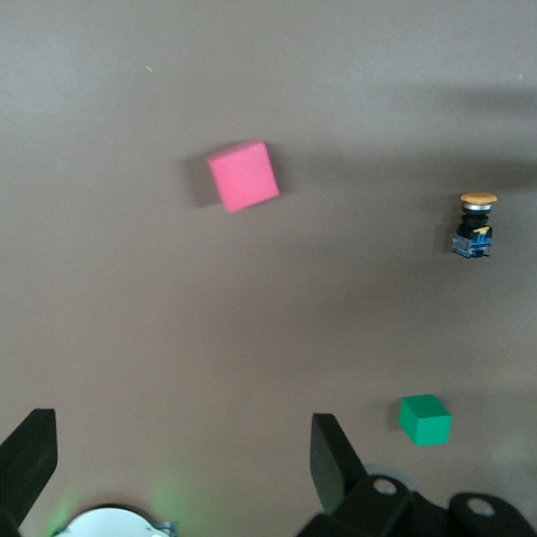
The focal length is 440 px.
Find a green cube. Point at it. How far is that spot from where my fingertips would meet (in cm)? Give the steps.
Where the fingertips would meet: at (184, 437), depth ≈ 16.4 cm
Green cube: at (425, 420), depth ≈ 61.0 cm
Ahead = object depth - fingertip depth = 61.0 - 16.4 = 44.6 cm
Right of the fingertips ≈ 31.4 cm
Down from the fingertips ≈ 14.6 cm
Total distance = √(ahead² + right² + down²) = √(44.6² + 31.4² + 14.6²) = 56.5 cm
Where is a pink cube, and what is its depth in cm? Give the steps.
Location: (242, 168)
Edge pixels: (235, 147), (254, 204)
Apparent size = √((254 - 235)² + (204 - 147)²) = 60 px
True size ≈ 6.4 cm
Depth = focal length · true size / apparent size = 440 · 6.4 / 60 = 46.9 cm
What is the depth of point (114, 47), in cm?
46.6
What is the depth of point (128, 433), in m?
0.638
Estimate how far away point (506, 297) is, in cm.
60.9
